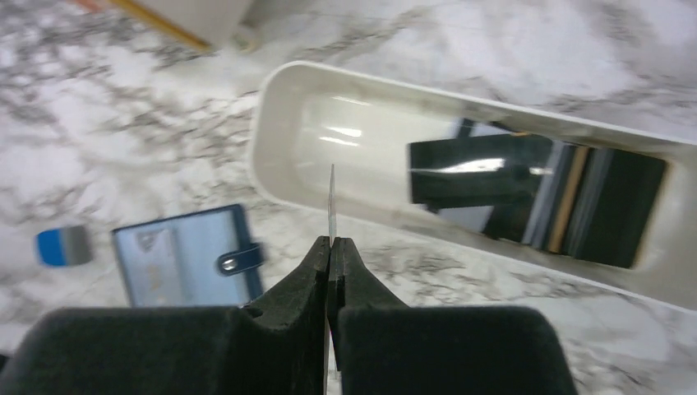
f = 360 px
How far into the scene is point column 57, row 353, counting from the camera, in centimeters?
3.1 cm
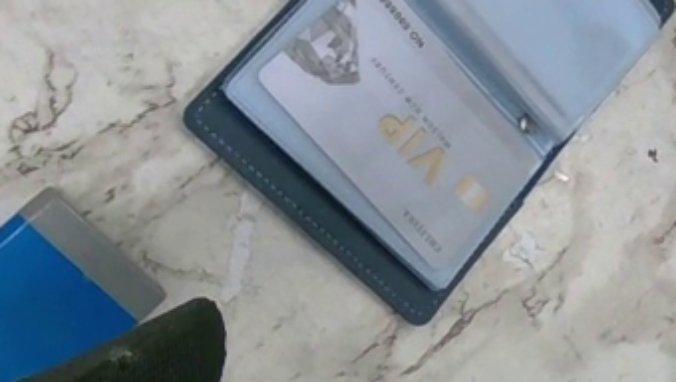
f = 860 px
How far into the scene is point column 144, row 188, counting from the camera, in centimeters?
27.2 cm
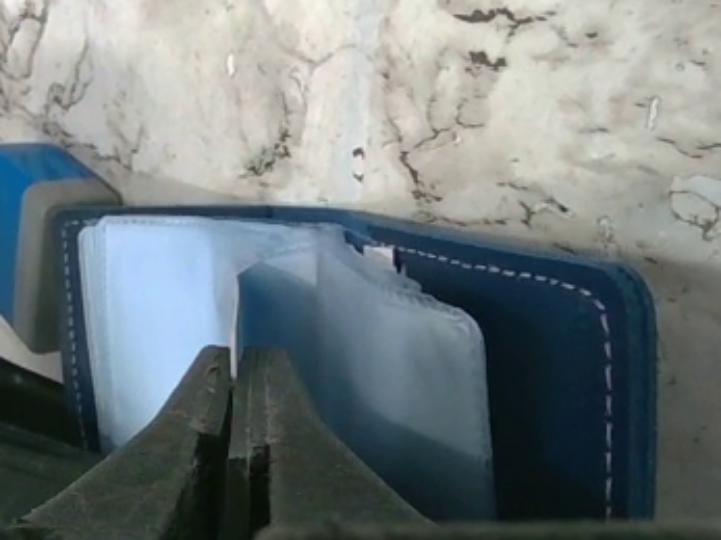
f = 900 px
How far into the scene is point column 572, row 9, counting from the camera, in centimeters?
12.6 cm
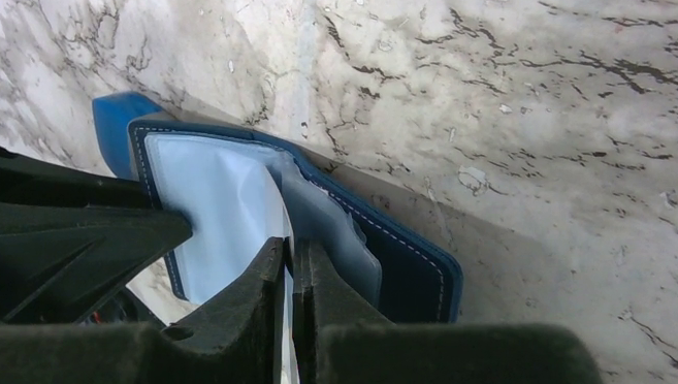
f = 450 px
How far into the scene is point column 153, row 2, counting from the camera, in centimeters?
18.4 cm
